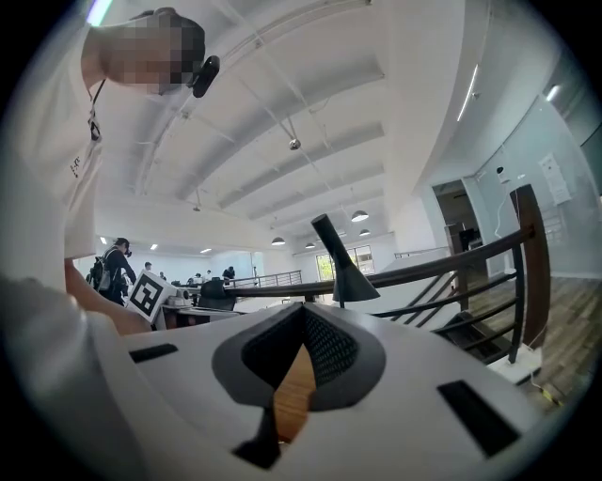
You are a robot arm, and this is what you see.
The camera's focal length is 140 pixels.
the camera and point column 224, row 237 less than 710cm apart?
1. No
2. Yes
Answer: 2.
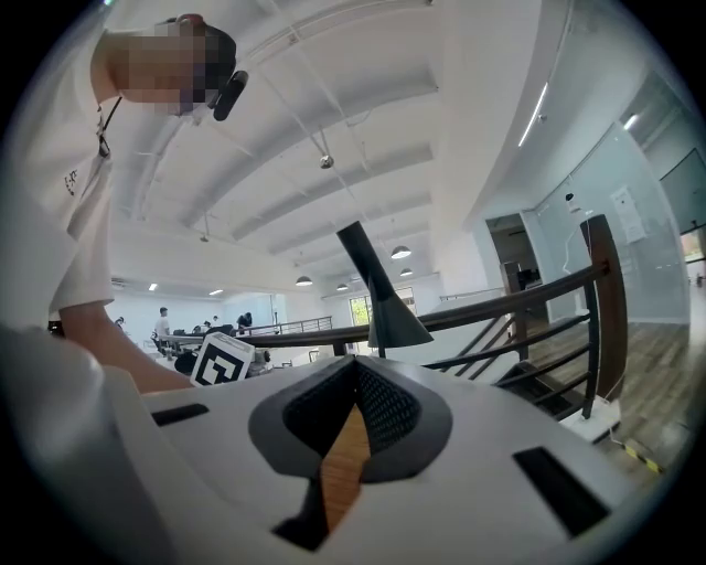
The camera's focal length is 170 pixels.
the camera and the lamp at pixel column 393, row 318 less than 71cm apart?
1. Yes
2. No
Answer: 1.
